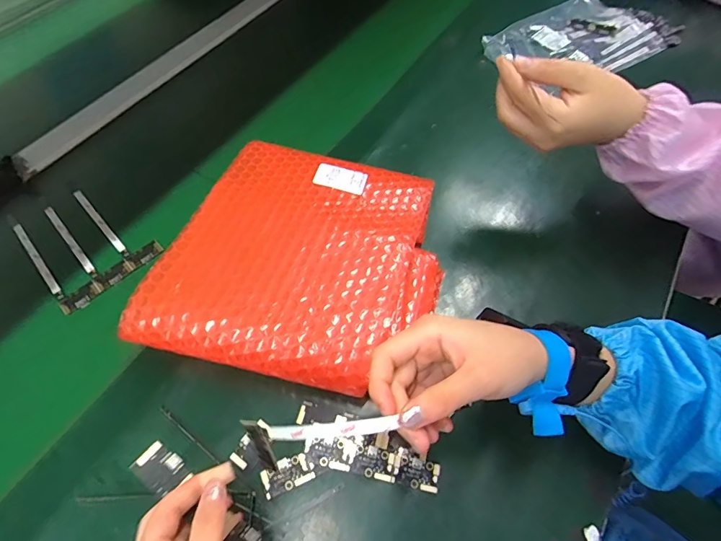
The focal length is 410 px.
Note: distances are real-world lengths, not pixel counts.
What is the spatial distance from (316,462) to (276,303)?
13.0cm

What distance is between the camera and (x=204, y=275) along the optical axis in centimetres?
34.2

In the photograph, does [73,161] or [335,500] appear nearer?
[335,500]

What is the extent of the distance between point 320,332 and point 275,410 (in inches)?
3.29

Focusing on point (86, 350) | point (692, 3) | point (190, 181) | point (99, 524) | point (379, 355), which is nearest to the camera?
point (379, 355)

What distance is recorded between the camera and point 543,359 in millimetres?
270

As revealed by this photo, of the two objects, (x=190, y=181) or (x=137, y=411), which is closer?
(x=137, y=411)

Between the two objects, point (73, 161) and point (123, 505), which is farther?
point (73, 161)

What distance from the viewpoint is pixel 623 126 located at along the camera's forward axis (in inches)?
14.23

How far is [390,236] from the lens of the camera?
15.15 inches

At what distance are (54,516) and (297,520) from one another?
181 millimetres

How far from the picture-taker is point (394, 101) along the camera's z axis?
1.748ft

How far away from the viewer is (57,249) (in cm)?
44.7

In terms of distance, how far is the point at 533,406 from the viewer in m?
0.274

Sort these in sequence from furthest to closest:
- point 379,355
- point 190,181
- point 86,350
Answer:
1. point 190,181
2. point 86,350
3. point 379,355

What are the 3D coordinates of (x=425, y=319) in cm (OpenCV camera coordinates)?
(4.2, 3.2, 26.8)

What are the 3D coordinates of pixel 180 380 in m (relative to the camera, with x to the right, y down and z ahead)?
(-0.158, 0.096, 0.360)

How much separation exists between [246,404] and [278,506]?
84 mm

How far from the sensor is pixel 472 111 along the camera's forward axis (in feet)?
1.811

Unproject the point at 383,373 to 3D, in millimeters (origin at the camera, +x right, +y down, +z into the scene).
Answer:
(14, 61, 245)

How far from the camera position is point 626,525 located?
0.423m

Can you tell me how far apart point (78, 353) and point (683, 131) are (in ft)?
1.883

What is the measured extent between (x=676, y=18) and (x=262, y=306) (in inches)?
29.40
